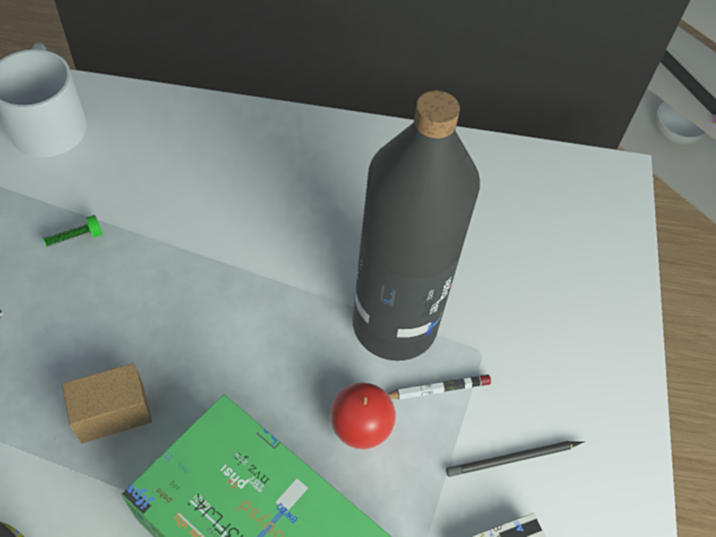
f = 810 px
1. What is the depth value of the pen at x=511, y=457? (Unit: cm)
74.8cm
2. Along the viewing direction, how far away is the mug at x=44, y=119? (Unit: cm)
87.2cm
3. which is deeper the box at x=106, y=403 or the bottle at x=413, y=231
the box
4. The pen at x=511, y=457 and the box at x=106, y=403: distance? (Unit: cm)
36.8cm
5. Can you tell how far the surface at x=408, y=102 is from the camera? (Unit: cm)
115.2cm
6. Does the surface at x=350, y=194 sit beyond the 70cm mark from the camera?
yes
